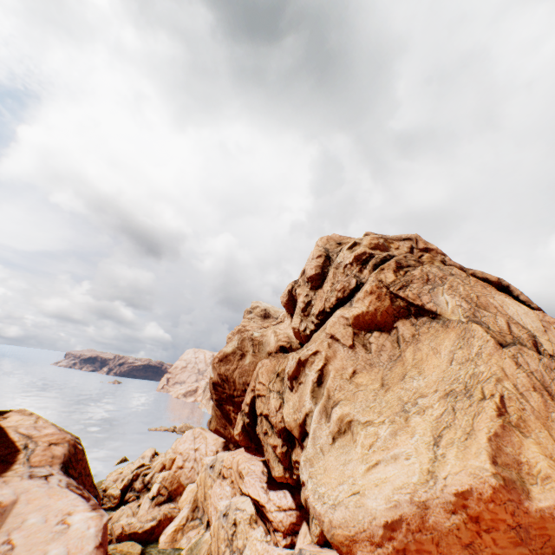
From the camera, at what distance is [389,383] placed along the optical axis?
1692 centimetres

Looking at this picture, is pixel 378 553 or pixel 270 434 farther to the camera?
pixel 270 434

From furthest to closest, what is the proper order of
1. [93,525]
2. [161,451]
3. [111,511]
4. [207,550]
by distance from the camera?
1. [161,451]
2. [111,511]
3. [207,550]
4. [93,525]

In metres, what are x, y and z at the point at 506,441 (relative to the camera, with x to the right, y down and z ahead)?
(10.29, 7.40, 12.49)

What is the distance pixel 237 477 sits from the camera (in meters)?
28.7

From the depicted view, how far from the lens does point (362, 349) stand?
1942cm

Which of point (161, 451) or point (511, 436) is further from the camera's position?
point (161, 451)

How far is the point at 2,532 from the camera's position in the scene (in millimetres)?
12953

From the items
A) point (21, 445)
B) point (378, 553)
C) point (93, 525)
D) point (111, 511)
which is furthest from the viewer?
point (111, 511)

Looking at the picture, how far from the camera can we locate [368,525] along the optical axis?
11008mm

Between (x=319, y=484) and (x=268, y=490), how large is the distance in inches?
505

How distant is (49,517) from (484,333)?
26364mm

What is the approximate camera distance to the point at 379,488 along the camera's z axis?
11.9 metres

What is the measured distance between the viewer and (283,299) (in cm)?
3269

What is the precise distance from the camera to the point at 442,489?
11273 mm

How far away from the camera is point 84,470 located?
19703 mm

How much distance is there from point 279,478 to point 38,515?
1343cm

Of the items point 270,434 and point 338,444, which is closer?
point 338,444

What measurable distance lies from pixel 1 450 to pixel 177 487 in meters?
28.3

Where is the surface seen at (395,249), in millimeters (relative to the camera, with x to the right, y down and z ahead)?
(11168, -2679, 26375)

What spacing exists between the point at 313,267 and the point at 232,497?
24910 mm

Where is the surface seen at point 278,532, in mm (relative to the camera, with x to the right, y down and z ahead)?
(97, 19053, 20703)

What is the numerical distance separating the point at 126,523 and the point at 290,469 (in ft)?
99.8
